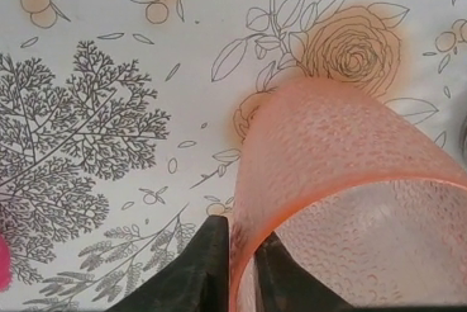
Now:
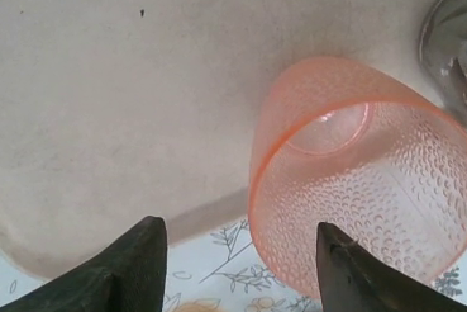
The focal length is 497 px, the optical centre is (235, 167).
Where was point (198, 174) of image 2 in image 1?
out of view
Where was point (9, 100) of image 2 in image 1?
out of view
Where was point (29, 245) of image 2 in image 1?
out of view
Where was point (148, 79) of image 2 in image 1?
out of view
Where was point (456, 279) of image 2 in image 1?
out of view
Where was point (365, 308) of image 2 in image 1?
on the gripper
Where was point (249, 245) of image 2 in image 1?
out of view
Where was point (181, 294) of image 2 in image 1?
out of view
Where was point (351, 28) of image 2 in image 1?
out of view
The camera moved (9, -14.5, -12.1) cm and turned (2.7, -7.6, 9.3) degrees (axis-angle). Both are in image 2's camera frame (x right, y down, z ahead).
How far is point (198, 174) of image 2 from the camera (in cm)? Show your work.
Same point in image 1: out of view, so can't triangulate
Estimated depth ≈ 26.1 cm
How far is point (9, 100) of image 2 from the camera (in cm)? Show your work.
Same point in image 1: out of view, so can't triangulate
Estimated depth ≈ 24.2 cm
